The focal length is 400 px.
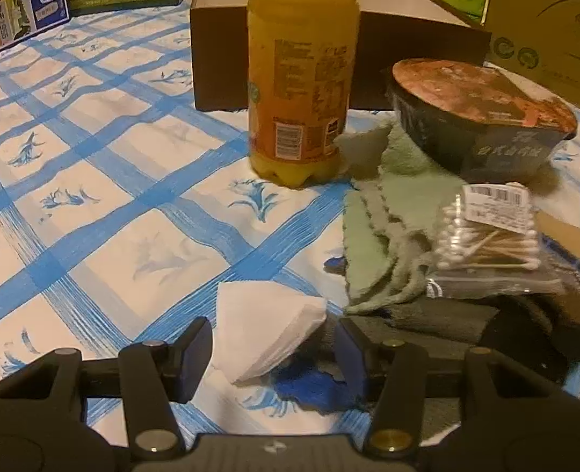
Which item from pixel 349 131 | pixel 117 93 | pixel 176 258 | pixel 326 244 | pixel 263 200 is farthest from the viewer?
pixel 117 93

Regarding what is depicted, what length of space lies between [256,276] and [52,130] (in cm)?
30.4

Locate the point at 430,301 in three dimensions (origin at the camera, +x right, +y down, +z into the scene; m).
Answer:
(0.085, 0.040, 0.229)

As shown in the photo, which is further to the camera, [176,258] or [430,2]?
[430,2]

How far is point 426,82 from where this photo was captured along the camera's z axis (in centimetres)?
31.6

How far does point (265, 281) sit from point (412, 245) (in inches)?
3.72

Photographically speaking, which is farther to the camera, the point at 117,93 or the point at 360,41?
the point at 117,93

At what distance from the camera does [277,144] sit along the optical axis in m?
0.32

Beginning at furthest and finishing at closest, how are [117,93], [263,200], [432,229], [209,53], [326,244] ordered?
1. [117,93]
2. [209,53]
3. [263,200]
4. [326,244]
5. [432,229]

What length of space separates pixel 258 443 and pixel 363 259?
212 millimetres

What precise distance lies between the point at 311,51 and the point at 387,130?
9.2 centimetres

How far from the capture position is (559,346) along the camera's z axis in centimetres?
18.9

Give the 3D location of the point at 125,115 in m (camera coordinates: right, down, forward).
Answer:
(-0.183, -0.134, 0.406)

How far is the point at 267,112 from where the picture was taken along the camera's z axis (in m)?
0.30

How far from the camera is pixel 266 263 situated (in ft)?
0.92

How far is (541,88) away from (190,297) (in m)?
0.42

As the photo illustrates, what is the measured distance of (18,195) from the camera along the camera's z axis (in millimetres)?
306

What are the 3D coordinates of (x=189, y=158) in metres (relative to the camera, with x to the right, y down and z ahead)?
(-0.092, -0.071, 0.357)

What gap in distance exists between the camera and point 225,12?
1.110 feet

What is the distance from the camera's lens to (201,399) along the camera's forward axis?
0.679 feet

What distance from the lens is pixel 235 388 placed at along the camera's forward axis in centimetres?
21.4

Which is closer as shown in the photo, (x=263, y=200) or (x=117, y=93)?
(x=263, y=200)

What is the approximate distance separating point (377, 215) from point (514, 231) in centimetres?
10.2
